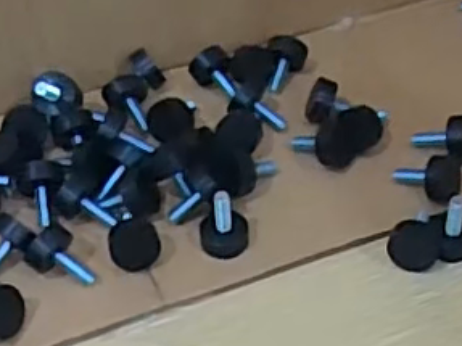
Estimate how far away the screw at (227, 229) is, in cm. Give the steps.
Edges: (224, 190), (224, 259)
True size: about 3.5 cm
Size in pixels = 259 - 190 = 69 px
Focal length: about 910 px
Distance from the camera = focal length * true size / size in pixels = 910 * 3.5 / 69 = 46.2 cm
